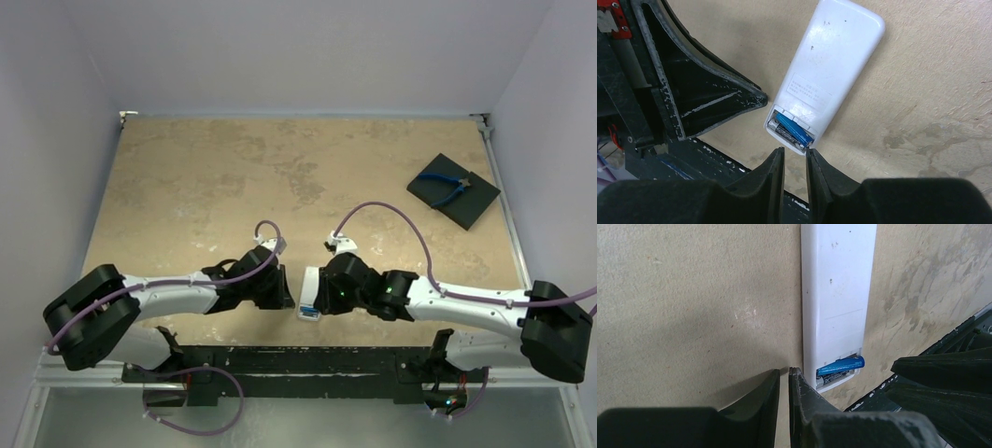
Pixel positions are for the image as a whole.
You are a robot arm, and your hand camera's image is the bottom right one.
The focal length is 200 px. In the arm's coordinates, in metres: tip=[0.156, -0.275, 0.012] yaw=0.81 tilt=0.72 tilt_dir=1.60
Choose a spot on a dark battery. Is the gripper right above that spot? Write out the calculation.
Dark battery: pixel (831, 374)
Going straight down, the gripper lands at: (783, 367)
Gap right in the picture ≈ 0.039 m
Gap up in the picture ≈ -0.012 m
Picture right, in the arm's axes = (cos(yaw), sin(yaw)) = (cos(0.81), sin(0.81)) = (0.689, 0.724)
Picture up, in the arm's axes = (-sin(yaw), cos(yaw)) = (-0.724, 0.689)
Move = gap right × picture right + gap up × picture up = 0.039 × (0.689, 0.724) + (-0.012) × (-0.724, 0.689) = (0.036, 0.020) m
Goal = tip + move = (0.156, -0.275) + (0.036, 0.020) = (0.192, -0.255) m
Distance to move = √(0.036² + 0.020²) = 0.041 m
Lined up (within 0.02 m)? 0.041 ≥ 0.02, so no
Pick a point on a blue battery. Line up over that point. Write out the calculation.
Blue battery: pixel (841, 364)
Going straight down, the gripper lands at: (783, 367)
Gap right in the picture ≈ 0.043 m
Gap up in the picture ≈ -0.002 m
Picture right, in the arm's axes = (cos(yaw), sin(yaw)) = (cos(0.81), sin(0.81)) = (0.689, 0.724)
Picture up, in the arm's axes = (-sin(yaw), cos(yaw)) = (-0.724, 0.689)
Move = gap right × picture right + gap up × picture up = 0.043 × (0.689, 0.724) + (-0.002) × (-0.724, 0.689) = (0.031, 0.030) m
Goal = tip + move = (0.156, -0.275) + (0.031, 0.030) = (0.187, -0.245) m
Distance to move = √(0.031² + 0.030²) = 0.043 m
Already lined up (within 0.02 m)? 0.043 ≥ 0.02, so no
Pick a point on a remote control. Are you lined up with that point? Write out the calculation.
Remote control: pixel (837, 294)
Going straight down, the gripper lands at: (783, 367)
Gap right in the picture ≈ 0.029 m
Gap up in the picture ≈ 0.055 m
Picture right, in the arm's axes = (cos(yaw), sin(yaw)) = (cos(0.81), sin(0.81)) = (0.689, 0.724)
Picture up, in the arm's axes = (-sin(yaw), cos(yaw)) = (-0.724, 0.689)
Move = gap right × picture right + gap up × picture up = 0.029 × (0.689, 0.724) + 0.055 × (-0.724, 0.689) = (-0.020, 0.059) m
Goal = tip + move = (0.156, -0.275) + (-0.020, 0.059) = (0.136, -0.216) m
Distance to move = √((-0.020)² + 0.059²) = 0.062 m
Lined up (within 0.02 m)? 0.062 ≥ 0.02, so no
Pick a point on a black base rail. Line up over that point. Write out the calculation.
Black base rail: pixel (961, 328)
Going straight down, the gripper lands at: (783, 367)
Gap right in the picture ≈ 0.339 m
Gap up in the picture ≈ -0.024 m, after correcting for the viewing angle (in raw pixels, the point is above the landing spot)
Picture right, in the arm's axes = (cos(yaw), sin(yaw)) = (cos(0.81), sin(0.81)) = (0.689, 0.724)
Picture up, in the arm's axes = (-sin(yaw), cos(yaw)) = (-0.724, 0.689)
Move = gap right × picture right + gap up × picture up = 0.339 × (0.689, 0.724) + (-0.024) × (-0.724, 0.689) = (0.251, 0.229) m
Goal = tip + move = (0.156, -0.275) + (0.251, 0.229) = (0.407, -0.046) m
Distance to move = √(0.251² + 0.229²) = 0.340 m
Already lined up (within 0.02 m)? 0.340 ≥ 0.02, so no
